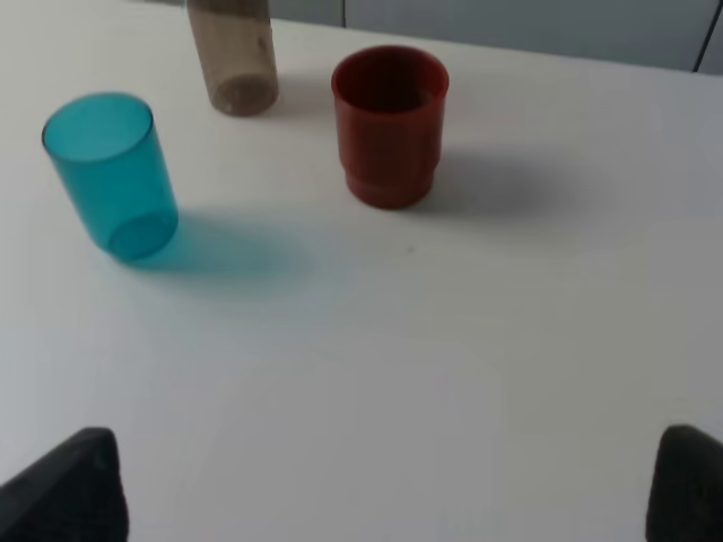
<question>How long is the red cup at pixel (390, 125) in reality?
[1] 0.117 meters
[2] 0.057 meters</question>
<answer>1</answer>
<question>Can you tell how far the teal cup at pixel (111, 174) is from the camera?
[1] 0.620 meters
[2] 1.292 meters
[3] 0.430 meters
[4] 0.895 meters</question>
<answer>3</answer>
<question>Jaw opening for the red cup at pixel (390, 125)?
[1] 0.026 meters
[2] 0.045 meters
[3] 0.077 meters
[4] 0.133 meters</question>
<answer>3</answer>
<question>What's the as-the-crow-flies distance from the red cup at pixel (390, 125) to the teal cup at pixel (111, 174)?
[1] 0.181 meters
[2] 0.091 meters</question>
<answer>1</answer>
